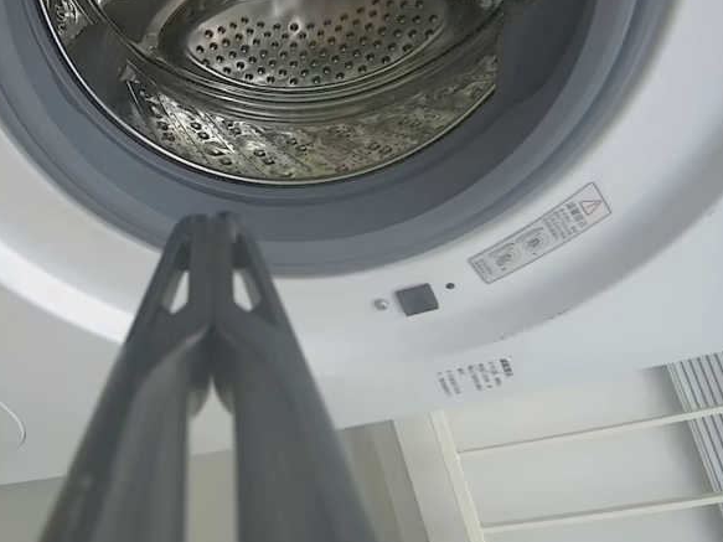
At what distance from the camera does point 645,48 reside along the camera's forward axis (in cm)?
31.1

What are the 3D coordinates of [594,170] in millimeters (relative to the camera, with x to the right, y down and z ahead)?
(122, -55, 358)

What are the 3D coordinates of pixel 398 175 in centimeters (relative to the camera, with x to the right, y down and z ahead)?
(2.3, -6.2, 40.7)

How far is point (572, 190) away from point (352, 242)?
124 mm

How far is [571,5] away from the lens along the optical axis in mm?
316

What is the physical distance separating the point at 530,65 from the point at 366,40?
389 mm

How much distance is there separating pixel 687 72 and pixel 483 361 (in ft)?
0.676

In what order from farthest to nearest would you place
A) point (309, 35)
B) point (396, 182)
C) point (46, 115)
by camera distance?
point (309, 35) → point (396, 182) → point (46, 115)

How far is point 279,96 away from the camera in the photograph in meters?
0.722

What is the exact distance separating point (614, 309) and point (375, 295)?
138 millimetres

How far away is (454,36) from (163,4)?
12.96 inches

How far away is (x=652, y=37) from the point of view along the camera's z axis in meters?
0.308

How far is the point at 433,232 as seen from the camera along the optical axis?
382 mm

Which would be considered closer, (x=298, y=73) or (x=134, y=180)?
(x=134, y=180)

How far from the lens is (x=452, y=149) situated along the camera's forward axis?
39.2cm

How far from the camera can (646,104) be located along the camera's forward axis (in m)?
0.331

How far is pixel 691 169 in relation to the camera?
0.353 metres

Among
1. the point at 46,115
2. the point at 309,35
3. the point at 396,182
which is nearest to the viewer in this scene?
the point at 46,115

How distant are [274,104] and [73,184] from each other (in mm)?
414

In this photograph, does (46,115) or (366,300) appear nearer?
(46,115)

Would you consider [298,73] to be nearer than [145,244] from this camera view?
No

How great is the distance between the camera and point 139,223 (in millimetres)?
366

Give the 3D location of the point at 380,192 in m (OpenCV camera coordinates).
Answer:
(0.011, -0.050, 0.404)
